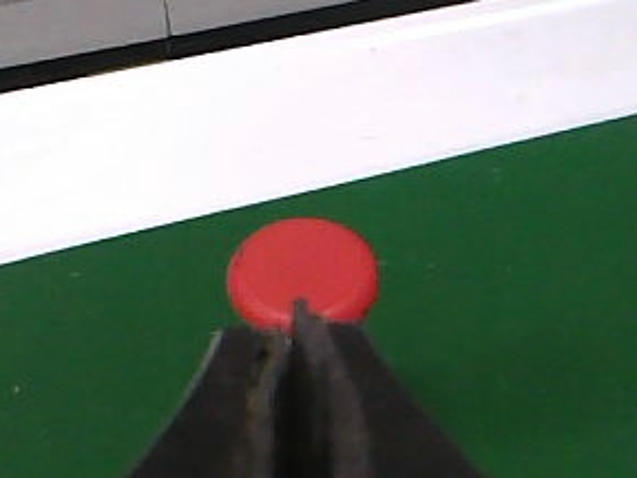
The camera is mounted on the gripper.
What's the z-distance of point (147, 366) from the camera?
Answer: About 34.9 cm.
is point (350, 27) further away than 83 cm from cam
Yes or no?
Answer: No.
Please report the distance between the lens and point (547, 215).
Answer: About 38.7 cm.
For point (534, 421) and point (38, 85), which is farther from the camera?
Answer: Point (38, 85).
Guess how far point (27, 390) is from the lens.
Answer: About 34.3 cm.
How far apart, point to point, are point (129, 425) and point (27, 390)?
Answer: About 3.6 cm.
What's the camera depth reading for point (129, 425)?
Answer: About 33.3 cm.
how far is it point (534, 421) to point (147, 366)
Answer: About 12.0 cm.
